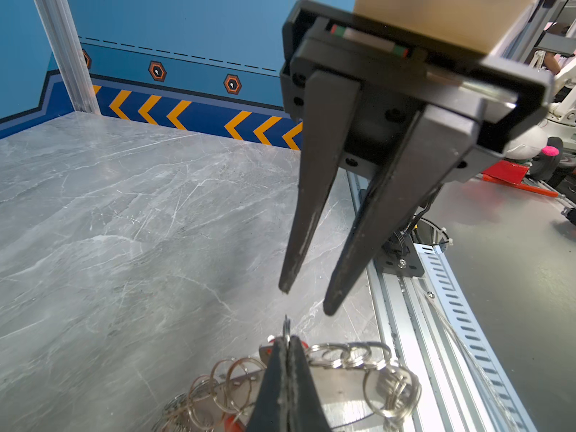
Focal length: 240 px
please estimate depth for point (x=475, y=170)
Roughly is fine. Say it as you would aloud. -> Eleven centimetres.
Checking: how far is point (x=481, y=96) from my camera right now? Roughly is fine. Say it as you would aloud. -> Nine centimetres.
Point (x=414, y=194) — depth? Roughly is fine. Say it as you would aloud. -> Eight centimetres.
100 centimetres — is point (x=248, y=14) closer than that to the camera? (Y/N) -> Y.
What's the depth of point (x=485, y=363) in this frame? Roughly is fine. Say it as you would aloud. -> Twenty-seven centimetres.
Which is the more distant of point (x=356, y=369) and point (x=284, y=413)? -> Point (x=356, y=369).
